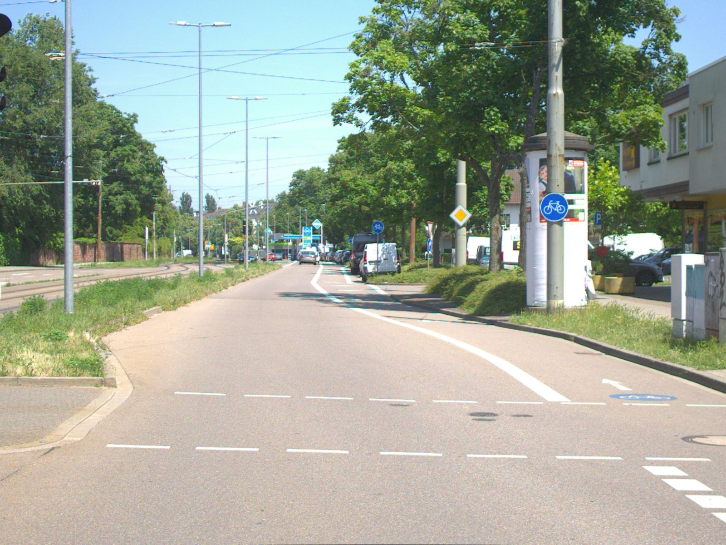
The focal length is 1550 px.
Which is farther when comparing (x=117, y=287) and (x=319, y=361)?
(x=117, y=287)

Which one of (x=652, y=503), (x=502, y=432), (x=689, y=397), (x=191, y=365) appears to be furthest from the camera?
(x=191, y=365)

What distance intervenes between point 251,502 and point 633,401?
317 inches

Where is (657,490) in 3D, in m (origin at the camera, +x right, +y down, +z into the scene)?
(2.02, 1.48, 10.66)

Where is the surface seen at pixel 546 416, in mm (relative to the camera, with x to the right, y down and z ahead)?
(1829, 1416, 15444)

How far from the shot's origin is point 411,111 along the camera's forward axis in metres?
46.2

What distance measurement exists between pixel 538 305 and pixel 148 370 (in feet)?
62.8

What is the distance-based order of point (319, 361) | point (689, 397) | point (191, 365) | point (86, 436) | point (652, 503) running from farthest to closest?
point (319, 361) > point (191, 365) > point (689, 397) > point (86, 436) > point (652, 503)

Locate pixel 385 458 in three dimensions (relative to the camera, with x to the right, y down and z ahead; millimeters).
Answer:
(172, 1434, 12109)

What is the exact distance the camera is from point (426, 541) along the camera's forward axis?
28.5 ft

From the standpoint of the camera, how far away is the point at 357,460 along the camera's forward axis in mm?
11896

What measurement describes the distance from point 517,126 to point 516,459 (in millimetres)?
27685

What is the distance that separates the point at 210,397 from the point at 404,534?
25.3ft

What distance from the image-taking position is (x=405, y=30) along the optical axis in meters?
51.1

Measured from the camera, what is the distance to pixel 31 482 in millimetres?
10495

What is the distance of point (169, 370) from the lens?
19.3 m

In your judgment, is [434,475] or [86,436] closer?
[434,475]

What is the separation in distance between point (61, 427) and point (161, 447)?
1.34 m

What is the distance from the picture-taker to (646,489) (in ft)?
35.2

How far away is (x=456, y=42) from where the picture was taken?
42.4 m

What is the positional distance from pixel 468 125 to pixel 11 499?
32389 mm

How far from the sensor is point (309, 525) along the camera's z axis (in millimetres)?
8996

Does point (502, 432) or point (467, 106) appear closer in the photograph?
point (502, 432)
